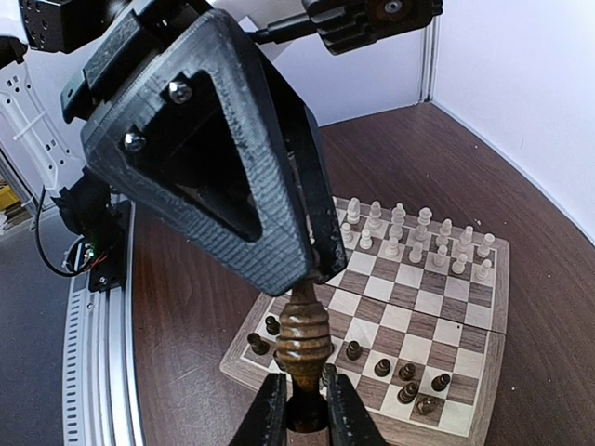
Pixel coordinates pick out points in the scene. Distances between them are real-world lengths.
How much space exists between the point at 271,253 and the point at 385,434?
0.267 metres

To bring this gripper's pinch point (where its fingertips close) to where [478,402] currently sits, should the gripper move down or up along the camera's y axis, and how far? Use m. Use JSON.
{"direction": "down", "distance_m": 0.129}

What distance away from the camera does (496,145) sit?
0.578m

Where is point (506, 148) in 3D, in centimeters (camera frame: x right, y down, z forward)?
(42.6, -15.1, 55.2)

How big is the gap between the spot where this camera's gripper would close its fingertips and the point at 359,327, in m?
0.248

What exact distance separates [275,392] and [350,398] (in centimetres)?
2.1

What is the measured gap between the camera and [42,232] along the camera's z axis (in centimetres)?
52.9

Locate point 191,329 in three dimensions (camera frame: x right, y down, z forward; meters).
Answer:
(-0.141, 0.138, 0.368)

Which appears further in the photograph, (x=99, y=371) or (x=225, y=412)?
(x=99, y=371)

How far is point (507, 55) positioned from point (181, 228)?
648 millimetres

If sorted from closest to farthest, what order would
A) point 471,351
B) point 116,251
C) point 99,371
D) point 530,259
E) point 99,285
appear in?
1. point 471,351
2. point 99,371
3. point 530,259
4. point 99,285
5. point 116,251

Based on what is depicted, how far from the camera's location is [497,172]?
1.652 ft

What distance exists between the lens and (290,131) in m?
0.135

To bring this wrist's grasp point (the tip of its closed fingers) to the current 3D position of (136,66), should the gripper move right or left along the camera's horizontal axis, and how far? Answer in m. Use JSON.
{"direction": "left", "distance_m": 0.056}

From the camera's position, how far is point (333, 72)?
2.043ft

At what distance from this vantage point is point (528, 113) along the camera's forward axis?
0.465 m

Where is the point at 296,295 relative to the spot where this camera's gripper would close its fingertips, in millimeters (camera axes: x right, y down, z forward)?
(-3, -32, 1)

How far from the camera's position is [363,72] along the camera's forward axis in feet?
2.112

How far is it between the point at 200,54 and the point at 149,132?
0.029m

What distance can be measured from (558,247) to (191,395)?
1.810ft

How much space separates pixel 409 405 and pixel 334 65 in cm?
62.3

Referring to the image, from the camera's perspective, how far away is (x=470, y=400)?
0.250m

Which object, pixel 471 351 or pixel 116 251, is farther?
pixel 116 251

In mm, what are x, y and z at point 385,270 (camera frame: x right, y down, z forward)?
(101, 61, 370)

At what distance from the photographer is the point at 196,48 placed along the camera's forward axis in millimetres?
75

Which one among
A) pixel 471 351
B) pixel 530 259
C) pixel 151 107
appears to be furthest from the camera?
pixel 530 259

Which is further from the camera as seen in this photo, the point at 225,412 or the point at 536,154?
the point at 536,154
